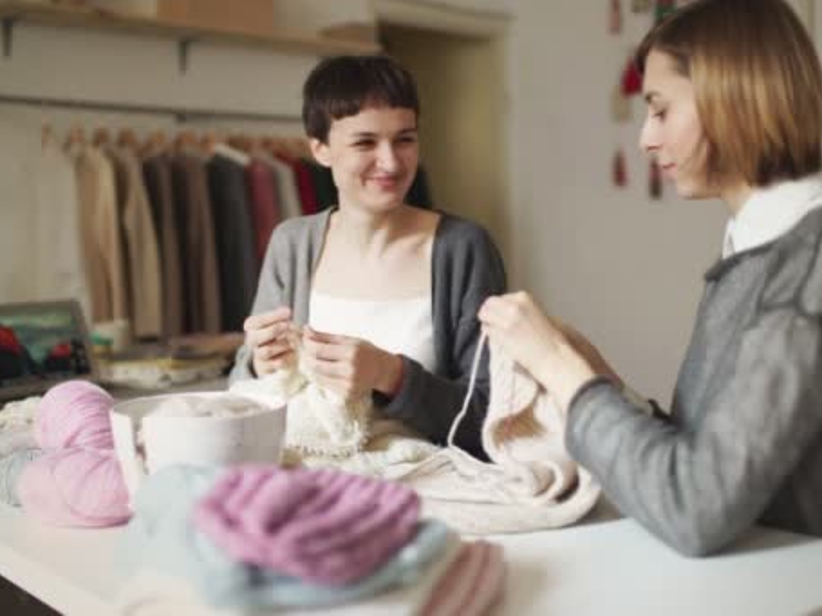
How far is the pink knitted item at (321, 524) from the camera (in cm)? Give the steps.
Opposite edges: (201, 496), (410, 539)
True span ~ 15.5 cm
Span in the image = sqrt((410 - 201)**2 + (539 - 496)**2) = 213 px
Focal length ~ 970 px
Distance from the camera = focal length * true span / span in the image = 970 * 15.5 / 213 = 70.6 cm
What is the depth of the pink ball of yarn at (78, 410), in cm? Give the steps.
Opposite edges: (34, 416), (109, 416)
True span ~ 9.4 cm
Span in the image = 109 - 34 = 75 px
Distance from the camera = focal length * true span / span in the image = 970 * 9.4 / 75 = 121.6 cm
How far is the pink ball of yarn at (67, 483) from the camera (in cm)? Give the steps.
Opposite edges: (16, 489), (127, 489)
True span ~ 11.7 cm
Span in the image = 127 - 16 = 111 px
Distance from the camera = focal length * true span / span in the image = 970 * 11.7 / 111 = 102.2 cm
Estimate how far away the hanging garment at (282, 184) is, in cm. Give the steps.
Opposite edges: (266, 152), (298, 216)
True span ~ 29.1 cm
Span in the image = sqrt((298 - 266)**2 + (216 - 152)**2) = 72 px
Distance from the camera = focal length * true span / span in the image = 970 * 29.1 / 72 = 392.0 cm
